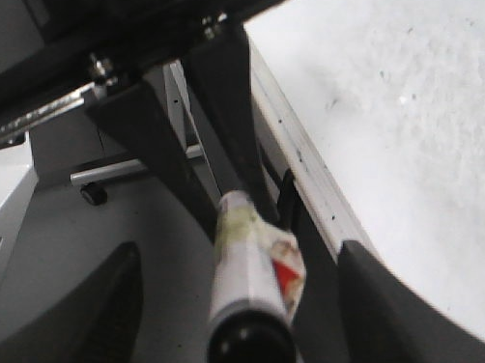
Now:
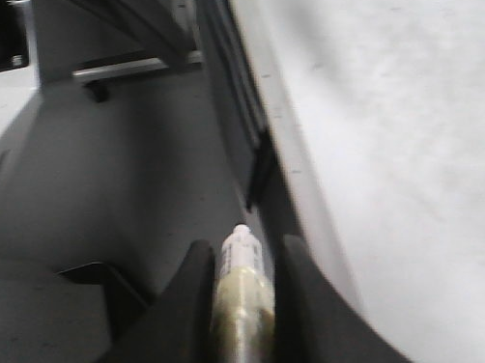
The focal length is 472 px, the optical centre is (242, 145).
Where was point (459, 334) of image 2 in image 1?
out of view
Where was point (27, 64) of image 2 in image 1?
[22, 142]
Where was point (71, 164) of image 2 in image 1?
[67, 272]
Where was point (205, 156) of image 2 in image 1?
[209, 252]
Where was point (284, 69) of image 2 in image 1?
[300, 112]
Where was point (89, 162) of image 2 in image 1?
[87, 268]
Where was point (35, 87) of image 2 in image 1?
[30, 164]
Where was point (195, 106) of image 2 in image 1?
hidden
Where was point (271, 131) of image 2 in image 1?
[293, 176]
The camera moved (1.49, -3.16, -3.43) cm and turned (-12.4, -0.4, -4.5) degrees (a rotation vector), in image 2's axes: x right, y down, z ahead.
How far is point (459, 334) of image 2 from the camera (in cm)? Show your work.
In image 1: out of view, so can't triangulate
Estimated depth ~ 23.0 cm
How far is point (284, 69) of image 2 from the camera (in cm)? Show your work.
In image 1: (300, 112)
Lens distortion: small
Corrected for the turn = (300, 112) rotated by (12.4, 0.4, 4.5) degrees = (312, 11)
Disparity in y = 11 - 69 = -58 px
Pixels from centre = 11 - 145 = -134 px
Depth = (focal length * move down - pixels from centre * move ahead) / disparity = (472 * (-3.16) - (-134) * (-3.43)) / (-58) = (-1491.52 - 459.62) / (-58) = -1951.14 / (-58) = 33.6 cm
